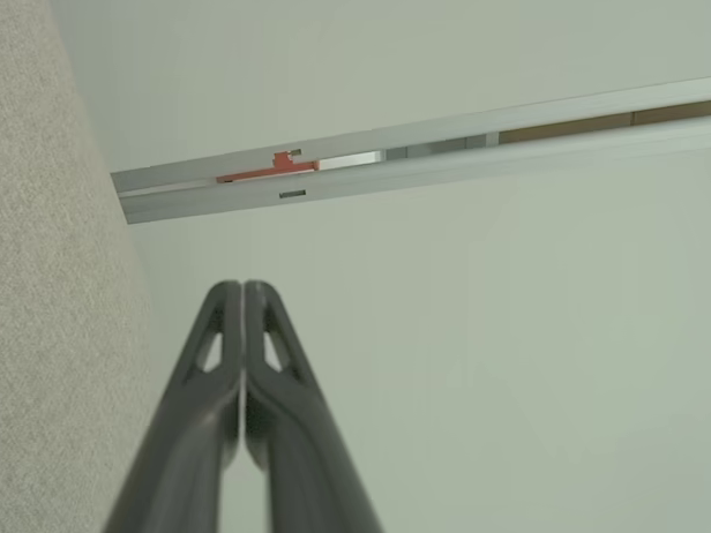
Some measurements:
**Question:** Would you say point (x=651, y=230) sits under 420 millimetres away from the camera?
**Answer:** nope

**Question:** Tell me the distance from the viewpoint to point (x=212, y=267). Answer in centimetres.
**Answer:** Maybe 78.6 centimetres.

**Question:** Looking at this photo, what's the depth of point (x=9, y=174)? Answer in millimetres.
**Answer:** Maybe 241 millimetres.

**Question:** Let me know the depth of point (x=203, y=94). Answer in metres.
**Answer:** About 0.668 metres.

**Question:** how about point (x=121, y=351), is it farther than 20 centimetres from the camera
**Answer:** yep

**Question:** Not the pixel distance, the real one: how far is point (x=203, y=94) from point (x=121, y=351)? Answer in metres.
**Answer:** That's roughly 0.418 metres.

